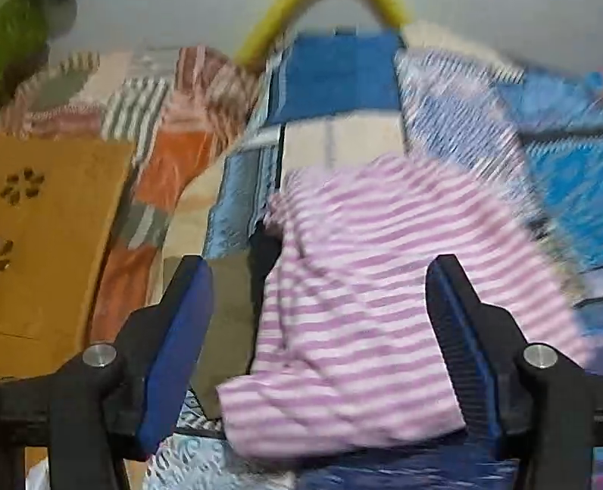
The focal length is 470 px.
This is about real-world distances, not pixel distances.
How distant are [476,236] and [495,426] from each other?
35.4 centimetres

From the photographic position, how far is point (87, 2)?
1278 millimetres

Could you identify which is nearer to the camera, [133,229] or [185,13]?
[133,229]

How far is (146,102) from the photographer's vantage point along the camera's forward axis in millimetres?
809

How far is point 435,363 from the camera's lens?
1.113 feet

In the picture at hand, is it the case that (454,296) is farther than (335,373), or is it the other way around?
(335,373)

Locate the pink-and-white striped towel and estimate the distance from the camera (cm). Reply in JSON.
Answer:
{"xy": [363, 304], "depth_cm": 35.7}

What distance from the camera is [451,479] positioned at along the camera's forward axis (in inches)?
13.32

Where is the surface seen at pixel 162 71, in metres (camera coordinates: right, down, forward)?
(-0.282, -0.336, 0.855)

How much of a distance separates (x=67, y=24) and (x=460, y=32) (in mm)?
1377

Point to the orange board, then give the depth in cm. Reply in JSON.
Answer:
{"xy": [0, 235], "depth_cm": 54.4}

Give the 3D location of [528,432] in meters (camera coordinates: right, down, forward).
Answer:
(0.039, 0.035, 0.072)

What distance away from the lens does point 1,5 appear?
1.02 m

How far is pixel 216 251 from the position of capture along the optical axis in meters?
0.54

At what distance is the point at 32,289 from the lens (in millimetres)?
499

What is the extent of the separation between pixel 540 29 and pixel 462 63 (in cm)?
102.4

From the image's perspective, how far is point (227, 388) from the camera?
0.32 metres

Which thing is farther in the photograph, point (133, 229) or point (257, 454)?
point (133, 229)

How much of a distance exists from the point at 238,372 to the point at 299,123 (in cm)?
38.9
